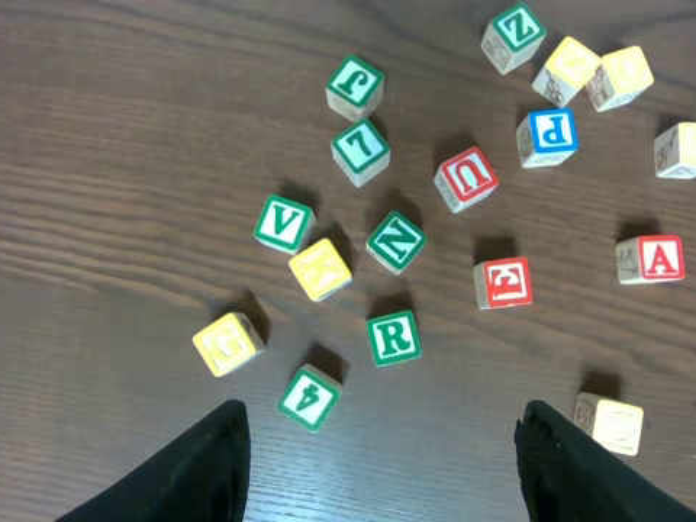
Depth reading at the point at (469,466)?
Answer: 31.1 centimetres or so.
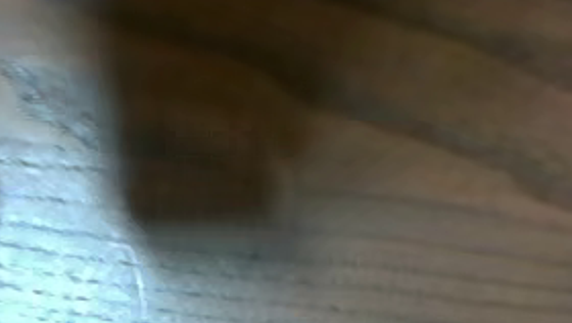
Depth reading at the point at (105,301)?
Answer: 12.6 centimetres or so.
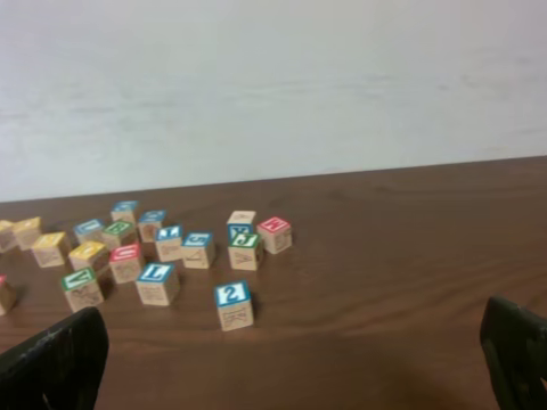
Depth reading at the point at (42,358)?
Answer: 7.3 centimetres or so.
